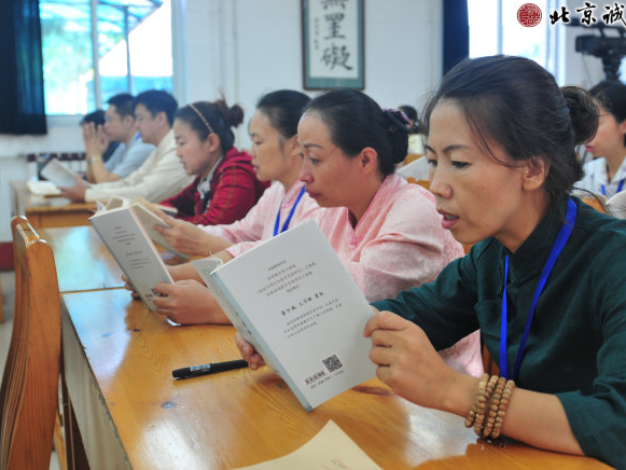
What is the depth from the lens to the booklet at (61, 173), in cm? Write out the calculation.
Opposite edges: (44, 164), (75, 184)
True span across the line of sight ≈ 16.5 cm
Apparent span = sqrt((75 - 44)^2 + (184 - 164)^2) = 37 px
Focal length ≈ 800 px
Depth = focal length * true span / apparent span = 800 * 16.5 / 37 = 356.8 cm
